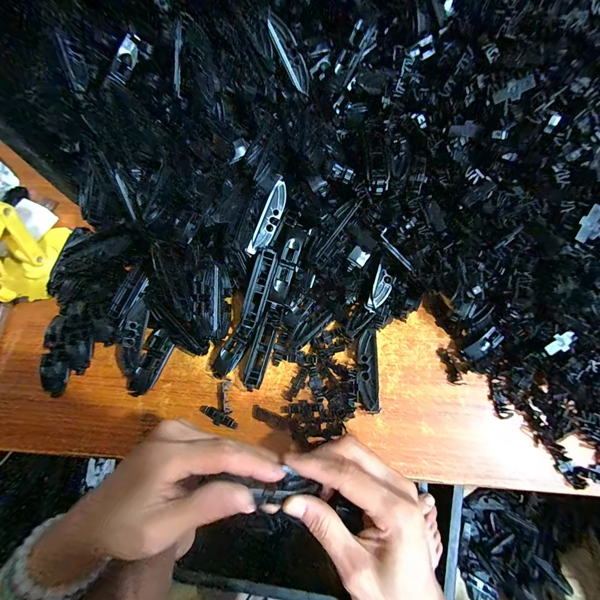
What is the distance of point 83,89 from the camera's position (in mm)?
304

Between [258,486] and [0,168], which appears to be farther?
[0,168]

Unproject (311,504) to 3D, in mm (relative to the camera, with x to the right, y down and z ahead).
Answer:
(7, 130, 187)

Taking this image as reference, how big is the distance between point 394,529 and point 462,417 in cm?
14.1

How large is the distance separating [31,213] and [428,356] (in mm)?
463

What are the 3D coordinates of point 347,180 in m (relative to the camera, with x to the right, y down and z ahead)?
(0.043, -0.109, 0.270)

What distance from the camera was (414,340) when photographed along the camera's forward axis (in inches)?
11.61

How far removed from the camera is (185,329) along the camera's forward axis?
28.2 centimetres

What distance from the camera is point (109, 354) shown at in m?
0.30

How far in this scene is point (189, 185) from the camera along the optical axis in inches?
11.67

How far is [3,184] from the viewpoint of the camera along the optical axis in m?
0.38

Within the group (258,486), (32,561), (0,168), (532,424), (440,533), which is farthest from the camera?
(440,533)

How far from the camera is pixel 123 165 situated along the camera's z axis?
0.982ft

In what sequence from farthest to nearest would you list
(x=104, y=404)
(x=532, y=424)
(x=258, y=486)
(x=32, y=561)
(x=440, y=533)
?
(x=440, y=533) > (x=104, y=404) > (x=532, y=424) > (x=32, y=561) > (x=258, y=486)

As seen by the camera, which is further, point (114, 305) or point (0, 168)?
point (0, 168)

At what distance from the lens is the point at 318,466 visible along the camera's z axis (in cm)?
18.9

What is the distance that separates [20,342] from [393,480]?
1.270ft

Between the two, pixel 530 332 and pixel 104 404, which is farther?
pixel 104 404

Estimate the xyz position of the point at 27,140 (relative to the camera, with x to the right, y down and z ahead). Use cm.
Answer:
(-26.1, -15.3, 28.3)

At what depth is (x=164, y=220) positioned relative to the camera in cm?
29.6

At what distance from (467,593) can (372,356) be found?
768 mm

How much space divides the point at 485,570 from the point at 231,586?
57.5 cm

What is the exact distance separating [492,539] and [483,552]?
0.132 feet
